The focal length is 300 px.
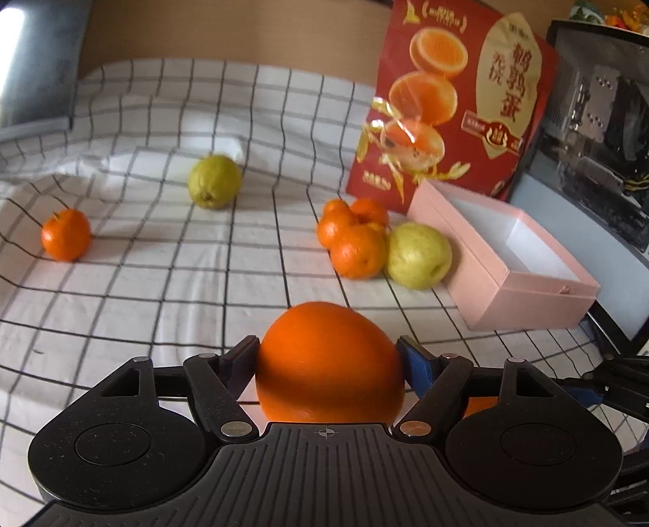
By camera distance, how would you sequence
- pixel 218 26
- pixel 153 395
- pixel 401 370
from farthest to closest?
pixel 218 26, pixel 401 370, pixel 153 395

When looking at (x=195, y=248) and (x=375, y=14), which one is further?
(x=375, y=14)

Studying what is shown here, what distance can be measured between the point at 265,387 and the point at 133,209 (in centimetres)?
27.8

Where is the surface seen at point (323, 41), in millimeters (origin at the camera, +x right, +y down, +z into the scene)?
(-1, -320, 342)

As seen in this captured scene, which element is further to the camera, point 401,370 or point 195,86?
point 195,86

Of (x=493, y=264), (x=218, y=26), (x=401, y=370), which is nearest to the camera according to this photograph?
(x=401, y=370)

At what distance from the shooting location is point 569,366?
8.99 inches

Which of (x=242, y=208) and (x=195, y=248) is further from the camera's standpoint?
(x=242, y=208)

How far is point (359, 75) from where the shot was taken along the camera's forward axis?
0.38m

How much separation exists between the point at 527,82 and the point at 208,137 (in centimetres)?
45.1

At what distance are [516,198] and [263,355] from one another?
0.50 m

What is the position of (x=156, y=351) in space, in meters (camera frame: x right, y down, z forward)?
(-0.104, 0.052, 0.163)

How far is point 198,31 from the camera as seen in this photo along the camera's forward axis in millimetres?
297

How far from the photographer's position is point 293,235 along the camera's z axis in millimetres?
306

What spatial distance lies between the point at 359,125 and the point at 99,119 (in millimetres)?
383

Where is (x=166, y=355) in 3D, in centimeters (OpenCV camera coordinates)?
(-9.7, 5.4, 16.2)

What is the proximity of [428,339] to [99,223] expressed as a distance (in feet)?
1.08

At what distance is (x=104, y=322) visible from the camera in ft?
0.54

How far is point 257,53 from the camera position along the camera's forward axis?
1.110 feet

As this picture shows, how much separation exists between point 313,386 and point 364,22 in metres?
0.46

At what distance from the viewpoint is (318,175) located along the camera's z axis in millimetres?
407

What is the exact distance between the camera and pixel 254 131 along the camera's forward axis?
0.36 metres

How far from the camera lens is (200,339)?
180mm
